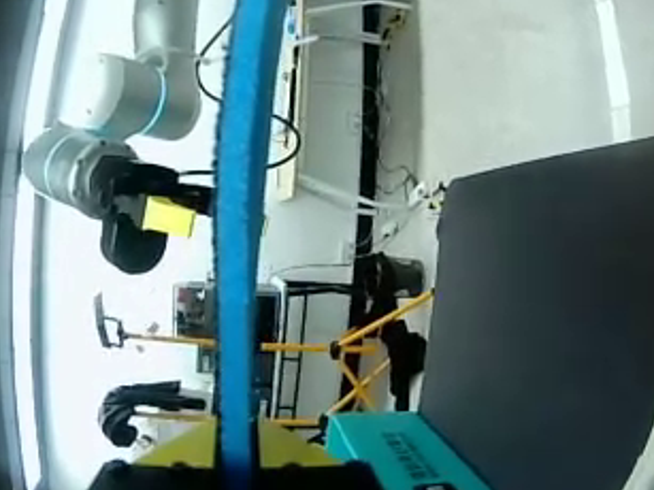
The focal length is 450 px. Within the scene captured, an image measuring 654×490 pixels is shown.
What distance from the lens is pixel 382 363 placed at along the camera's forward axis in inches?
108.38

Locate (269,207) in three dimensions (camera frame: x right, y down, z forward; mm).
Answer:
(-402, -265, 3153)

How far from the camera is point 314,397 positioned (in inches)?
130.21

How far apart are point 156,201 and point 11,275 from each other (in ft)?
9.148

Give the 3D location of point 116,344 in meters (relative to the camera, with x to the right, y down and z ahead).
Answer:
(-1.180, 0.566, 2.299)

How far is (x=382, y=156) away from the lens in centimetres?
331.4

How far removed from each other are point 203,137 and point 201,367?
1609 mm

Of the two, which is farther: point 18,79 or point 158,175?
point 18,79

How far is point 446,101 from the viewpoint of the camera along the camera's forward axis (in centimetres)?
232.4

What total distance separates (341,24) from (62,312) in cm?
313.0

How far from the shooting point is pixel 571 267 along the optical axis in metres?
0.433

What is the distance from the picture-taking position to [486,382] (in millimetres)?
566

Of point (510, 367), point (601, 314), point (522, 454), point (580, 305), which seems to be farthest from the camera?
point (510, 367)

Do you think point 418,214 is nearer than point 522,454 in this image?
No

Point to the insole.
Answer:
(246,186)

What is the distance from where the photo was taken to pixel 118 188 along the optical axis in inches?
15.31

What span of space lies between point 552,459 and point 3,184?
3223mm

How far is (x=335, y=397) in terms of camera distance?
10.962 feet
